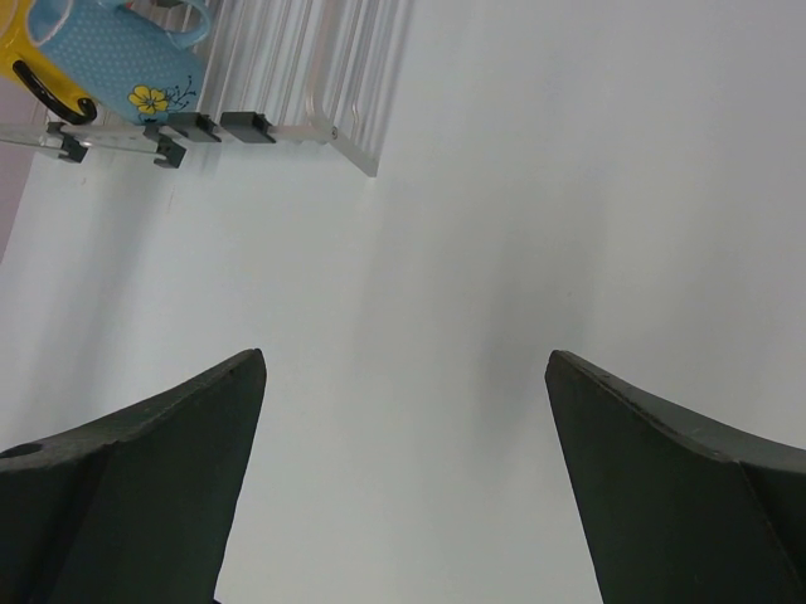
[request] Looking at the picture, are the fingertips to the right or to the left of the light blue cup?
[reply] Right.
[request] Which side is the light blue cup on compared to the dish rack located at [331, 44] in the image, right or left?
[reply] Left.
